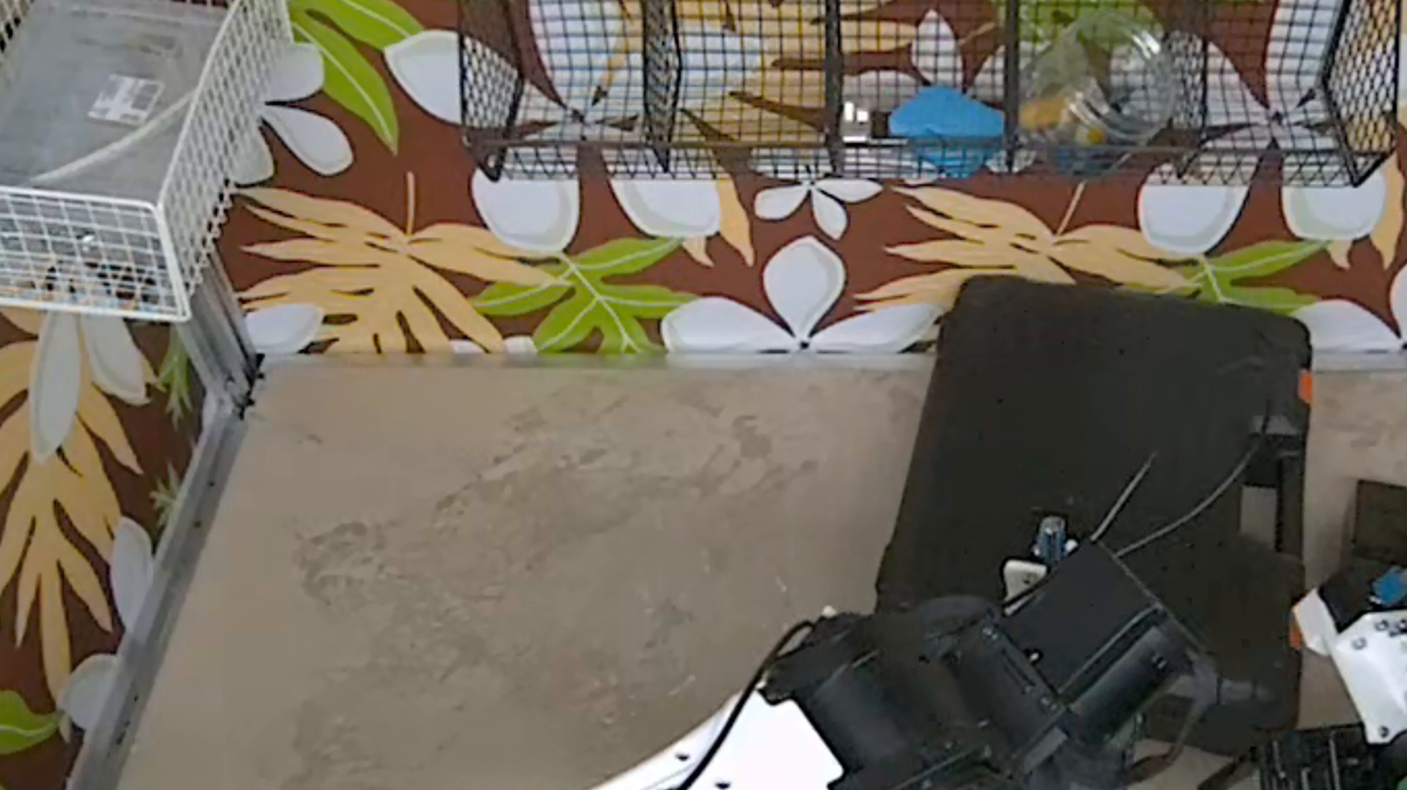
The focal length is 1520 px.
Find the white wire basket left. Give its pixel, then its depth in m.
(42, 102), 0.869 m
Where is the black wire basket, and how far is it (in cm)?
(750, 9), 97.5 cm
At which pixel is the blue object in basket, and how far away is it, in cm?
(940, 120), 95.9 cm
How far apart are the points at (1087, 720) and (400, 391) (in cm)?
83.9
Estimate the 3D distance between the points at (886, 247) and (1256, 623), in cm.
42.0
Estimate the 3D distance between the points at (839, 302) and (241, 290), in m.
0.48
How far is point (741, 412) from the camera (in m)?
1.20
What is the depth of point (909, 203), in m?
1.15
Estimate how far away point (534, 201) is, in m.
1.15
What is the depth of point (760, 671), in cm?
51.0
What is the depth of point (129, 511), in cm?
111.0
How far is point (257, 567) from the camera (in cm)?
111.3
